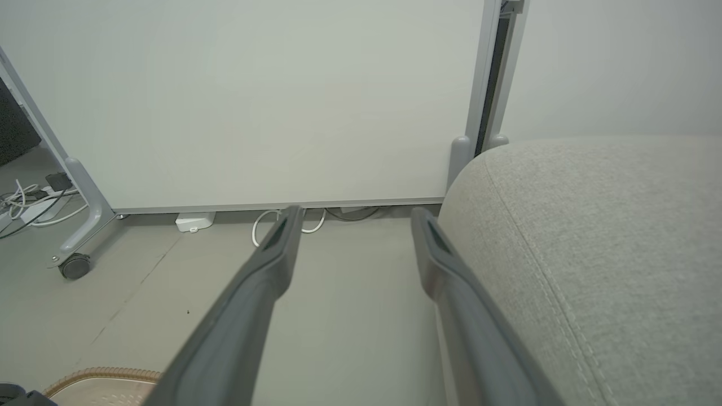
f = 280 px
point x=331, y=85 distance to camera (inches) = 21.6
the seat seen at x=609, y=236 depth value (inches) = 7.3
nearer of the white adapter seen at x=194, y=221 and the pale wheeled partition panel seen at x=254, y=101 = pale wheeled partition panel
